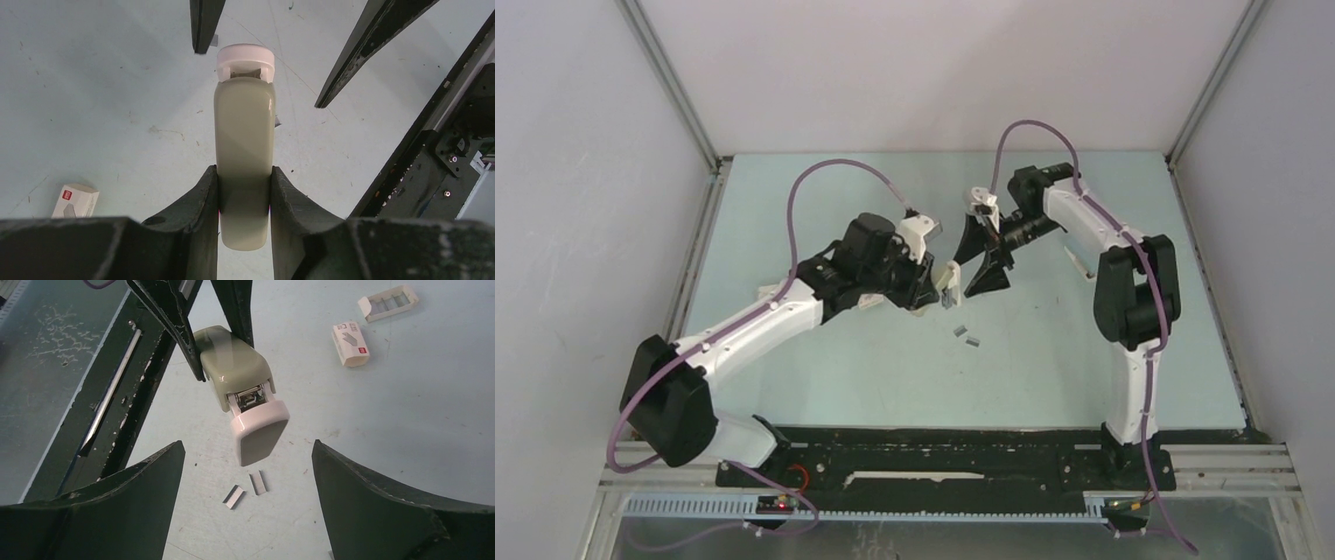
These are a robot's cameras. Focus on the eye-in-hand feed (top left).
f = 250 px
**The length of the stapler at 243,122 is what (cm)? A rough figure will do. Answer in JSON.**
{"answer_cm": 12}

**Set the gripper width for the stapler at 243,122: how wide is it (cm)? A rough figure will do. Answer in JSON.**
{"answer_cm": 3}

